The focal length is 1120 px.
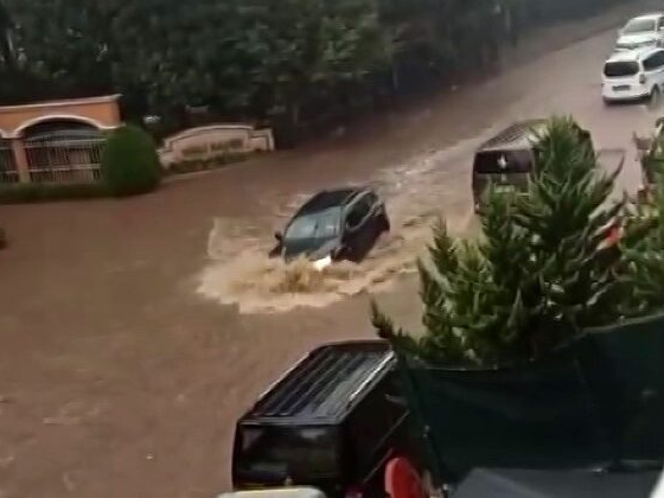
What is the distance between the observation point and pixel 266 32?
2342 cm

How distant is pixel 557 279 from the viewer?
6.40 m

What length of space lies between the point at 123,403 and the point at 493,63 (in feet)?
70.7

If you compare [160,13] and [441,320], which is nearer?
[441,320]

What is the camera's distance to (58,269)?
1812 centimetres

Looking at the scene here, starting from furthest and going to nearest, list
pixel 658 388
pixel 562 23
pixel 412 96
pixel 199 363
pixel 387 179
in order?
1. pixel 562 23
2. pixel 412 96
3. pixel 387 179
4. pixel 199 363
5. pixel 658 388

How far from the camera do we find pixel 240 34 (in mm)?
23676

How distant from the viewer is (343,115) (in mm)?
26468

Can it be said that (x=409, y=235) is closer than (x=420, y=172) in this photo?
Yes

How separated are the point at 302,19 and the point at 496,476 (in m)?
18.9

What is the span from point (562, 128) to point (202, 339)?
8552mm

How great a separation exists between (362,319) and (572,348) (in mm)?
8451

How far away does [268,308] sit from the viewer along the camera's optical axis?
49.6ft

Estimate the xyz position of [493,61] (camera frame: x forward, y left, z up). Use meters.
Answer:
(31.85, -4.60, 5.34)

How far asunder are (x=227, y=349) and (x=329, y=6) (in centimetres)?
1177

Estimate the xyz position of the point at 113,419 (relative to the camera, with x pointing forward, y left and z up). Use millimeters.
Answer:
(12216, 2382, -1853)

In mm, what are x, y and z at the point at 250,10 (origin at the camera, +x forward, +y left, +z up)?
(23535, 1704, 5013)

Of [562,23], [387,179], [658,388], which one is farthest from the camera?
[562,23]

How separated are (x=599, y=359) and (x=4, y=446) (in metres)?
7.95

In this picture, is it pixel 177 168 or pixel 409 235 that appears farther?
pixel 177 168

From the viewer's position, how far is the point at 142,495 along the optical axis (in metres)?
10.2

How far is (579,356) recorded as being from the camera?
5946 millimetres

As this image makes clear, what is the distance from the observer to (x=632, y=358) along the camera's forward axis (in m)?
5.80
